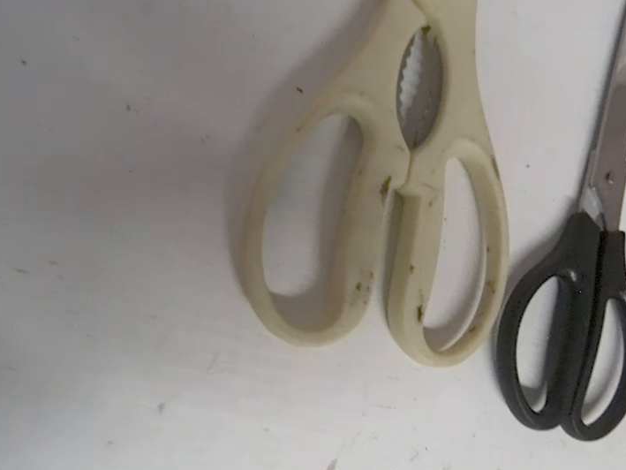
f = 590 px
Of the spot at pixel column 410, row 83 and the spot at pixel column 182, row 376, which sits deeper in the scene?
a) the spot at pixel column 182, row 376 b) the spot at pixel column 410, row 83
b
Of the spot at pixel column 396, row 220 and the spot at pixel column 47, row 206, which sits deeper in the scene?
a) the spot at pixel column 396, row 220 b) the spot at pixel column 47, row 206
a
Of the spot at pixel column 409, row 300 and the spot at pixel column 517, row 279, which sits deeper in the scene?
a) the spot at pixel column 409, row 300 b) the spot at pixel column 517, row 279
b
Does the spot at pixel column 472, row 309 sit beyond the 10 centimetres mark from the camera?
a) Yes b) No
a
How far from the spot at pixel column 396, row 220 is the spot at pixel column 409, row 300?
a) 4.8 centimetres b) 1.2 centimetres c) 2.4 centimetres d) 0.6 centimetres
c
I'd like to know the distance between the spot at pixel column 410, row 83 and the spot at pixel column 517, row 279.
a) 19.4 centimetres b) 7.2 centimetres c) 11.8 centimetres
b
What's the straight distance from the spot at pixel column 47, row 206 over to the spot at pixel column 182, row 376?
a) 4.8 centimetres b) 2.2 centimetres
a
